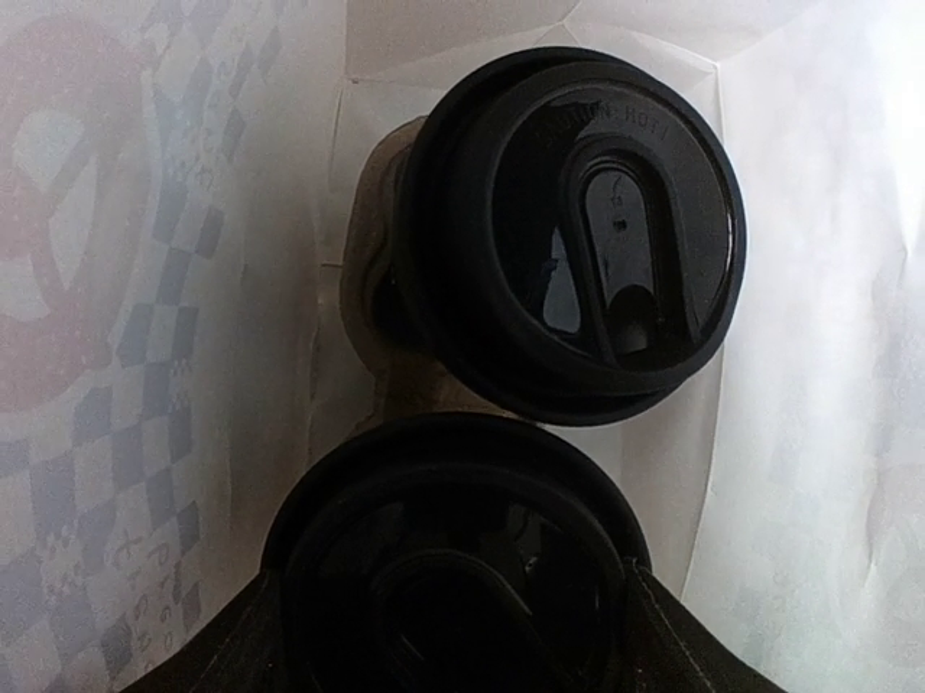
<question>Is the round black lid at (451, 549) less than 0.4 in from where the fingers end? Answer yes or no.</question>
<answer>No.</answer>
